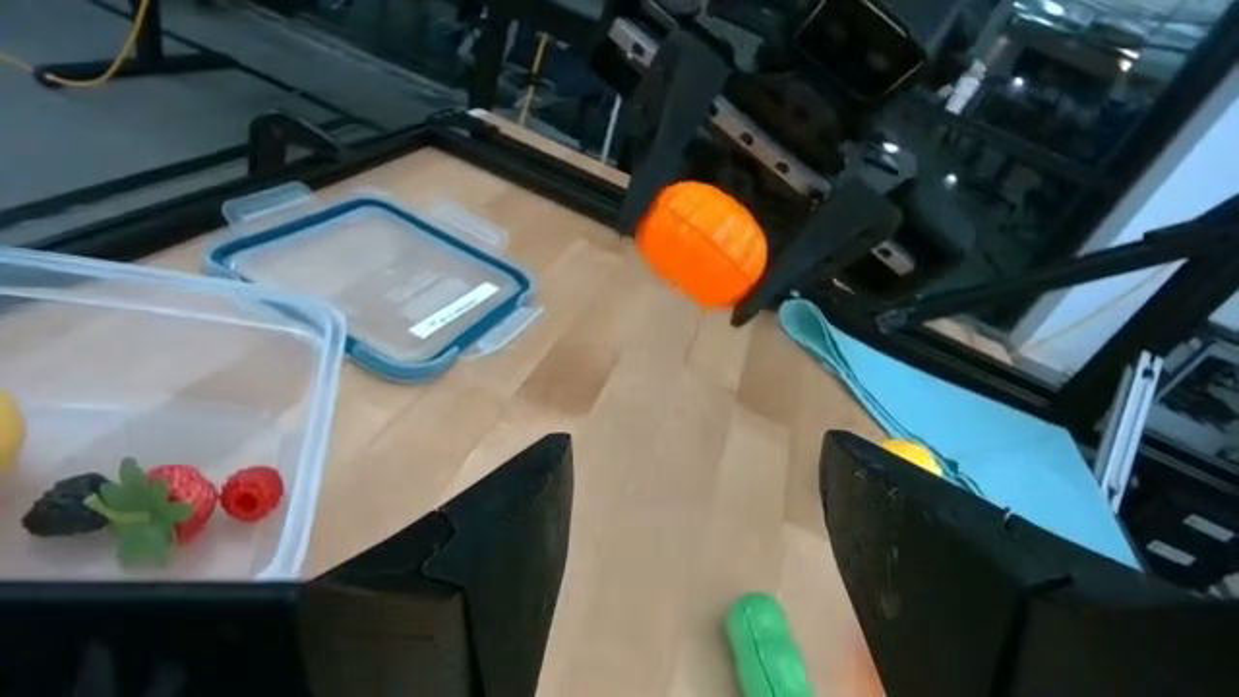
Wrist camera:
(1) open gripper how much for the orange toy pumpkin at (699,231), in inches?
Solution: 1.8 inches
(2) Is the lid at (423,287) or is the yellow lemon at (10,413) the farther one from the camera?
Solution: the lid
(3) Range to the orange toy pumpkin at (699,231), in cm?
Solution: 22.2 centimetres
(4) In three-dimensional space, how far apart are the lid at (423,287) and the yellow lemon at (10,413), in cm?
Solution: 23.6 centimetres
